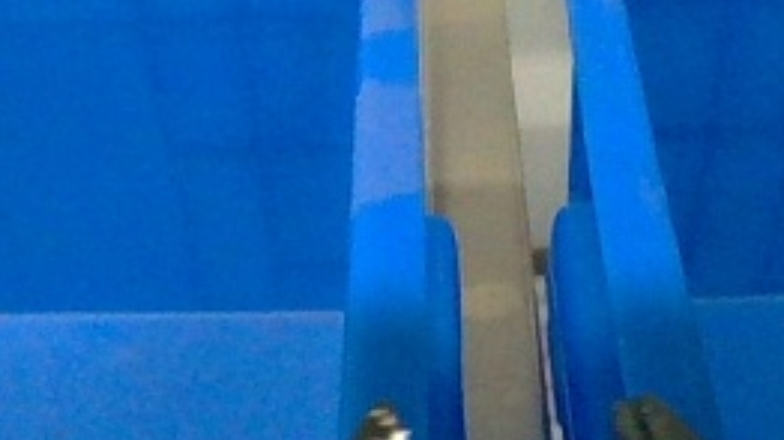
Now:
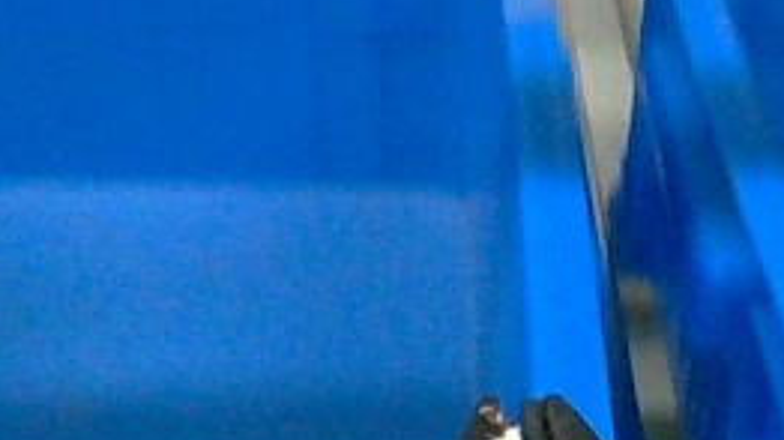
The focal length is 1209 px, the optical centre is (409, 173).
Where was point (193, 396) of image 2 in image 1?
out of view
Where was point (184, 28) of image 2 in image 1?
[5, 144]
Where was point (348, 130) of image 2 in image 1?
[223, 252]
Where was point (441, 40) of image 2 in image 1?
[324, 149]
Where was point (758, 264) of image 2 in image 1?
out of view
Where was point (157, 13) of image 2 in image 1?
out of view
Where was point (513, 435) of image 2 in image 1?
on the gripper
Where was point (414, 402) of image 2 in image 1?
out of view
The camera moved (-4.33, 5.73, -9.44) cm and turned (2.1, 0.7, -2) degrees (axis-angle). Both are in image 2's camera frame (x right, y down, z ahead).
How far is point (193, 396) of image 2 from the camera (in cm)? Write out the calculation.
Match in image 1: out of view, so can't triangulate
Estimated depth ≈ 44.2 cm
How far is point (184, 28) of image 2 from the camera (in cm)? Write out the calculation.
Match in image 1: (5, 144)
Lens distortion: small
Without the rotation = (5, 144) rotated by (-2.1, -0.7, 2) degrees = (-11, 174)
Disparity in x = -11 - 184 = -195 px
Pixels from centre = -11 - 409 = -420 px
Depth = (focal length * move right - pixels from centre * move ahead) / disparity = (1209 * (-4.33) - (-420) * (-9.44)) / (-195) = (-5234.97 - 3964.8) / (-195) = -9199.77 / (-195) = 47.2 cm
